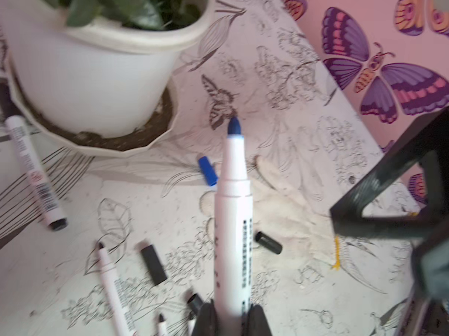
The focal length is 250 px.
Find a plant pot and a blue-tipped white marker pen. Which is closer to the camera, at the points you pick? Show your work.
Plant pot: pixel (92, 73), depth ≈ 17.8 cm
Blue-tipped white marker pen: pixel (233, 197), depth ≈ 8.2 cm
Depths: 8.2 < 17.8
Closer: blue-tipped white marker pen
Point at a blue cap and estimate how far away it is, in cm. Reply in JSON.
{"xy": [208, 171], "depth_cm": 30.5}
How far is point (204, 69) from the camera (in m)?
0.38
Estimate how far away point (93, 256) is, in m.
0.22
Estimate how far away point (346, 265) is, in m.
0.37
